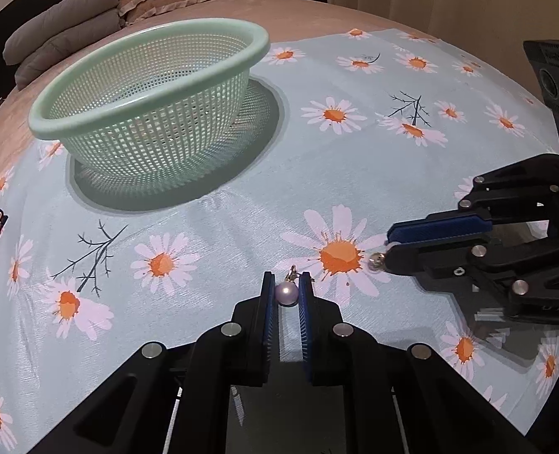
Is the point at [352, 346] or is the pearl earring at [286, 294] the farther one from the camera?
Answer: The pearl earring at [286, 294] sits farther back.
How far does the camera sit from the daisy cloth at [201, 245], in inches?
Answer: Maybe 5.6 in.
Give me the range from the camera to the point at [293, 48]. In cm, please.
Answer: The camera is 28.8 cm from the point at [293, 48].
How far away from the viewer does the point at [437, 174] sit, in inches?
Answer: Roughly 6.6 in.
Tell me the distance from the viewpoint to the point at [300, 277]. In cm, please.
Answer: Maybe 12.0 cm.
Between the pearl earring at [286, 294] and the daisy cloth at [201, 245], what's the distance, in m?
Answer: Straight line: 0.057 m.
